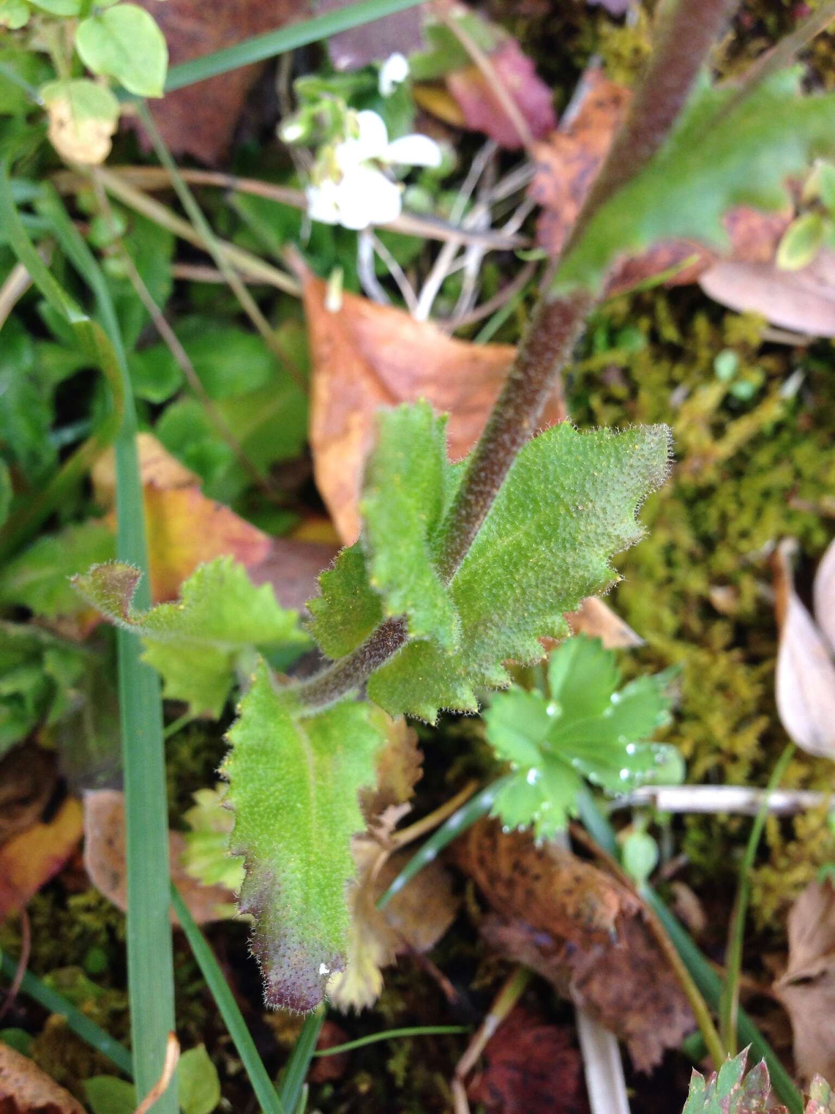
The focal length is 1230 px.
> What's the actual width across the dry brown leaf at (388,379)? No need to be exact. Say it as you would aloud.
thirty-one millimetres
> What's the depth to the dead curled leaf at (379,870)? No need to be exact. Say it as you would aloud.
one hundred forty-five millimetres
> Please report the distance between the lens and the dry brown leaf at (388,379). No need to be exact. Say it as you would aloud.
one hundred sixty-two millimetres
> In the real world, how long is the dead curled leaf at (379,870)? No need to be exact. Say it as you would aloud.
thirty-three millimetres
